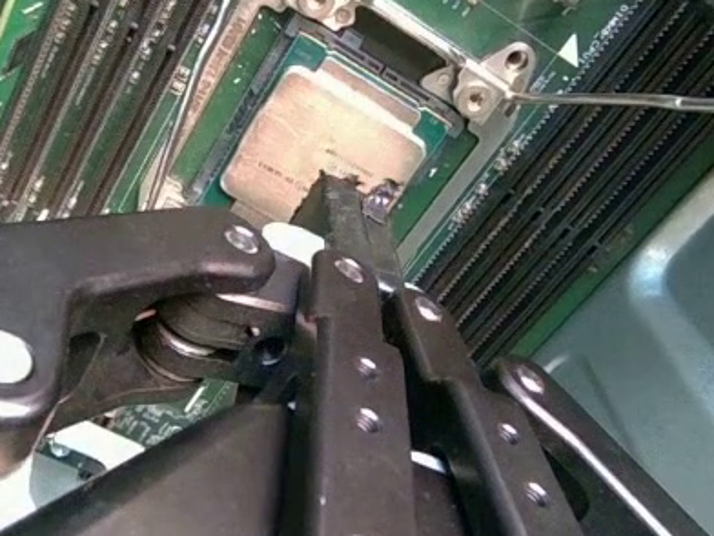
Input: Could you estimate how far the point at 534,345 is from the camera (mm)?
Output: approx. 228 mm
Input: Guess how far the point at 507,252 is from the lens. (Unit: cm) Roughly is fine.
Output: approx. 21 cm
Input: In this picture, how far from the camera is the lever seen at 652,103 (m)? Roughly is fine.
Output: approx. 0.14 m
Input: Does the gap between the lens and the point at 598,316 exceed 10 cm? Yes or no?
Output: yes
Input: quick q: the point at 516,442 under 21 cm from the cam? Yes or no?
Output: yes
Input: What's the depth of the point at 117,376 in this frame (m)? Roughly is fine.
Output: approx. 0.10 m
